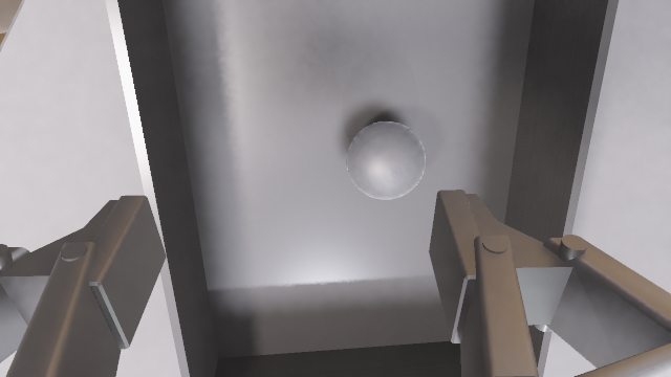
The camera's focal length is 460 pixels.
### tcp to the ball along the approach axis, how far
97 millimeters

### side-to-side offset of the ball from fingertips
34 millimeters to the right

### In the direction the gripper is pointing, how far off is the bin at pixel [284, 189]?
124 millimeters

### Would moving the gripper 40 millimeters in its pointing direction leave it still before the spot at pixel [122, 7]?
Yes

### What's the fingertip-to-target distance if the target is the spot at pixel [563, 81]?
159 millimeters

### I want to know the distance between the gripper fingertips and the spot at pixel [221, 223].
162 millimeters

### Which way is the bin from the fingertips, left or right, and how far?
18 millimeters to the left

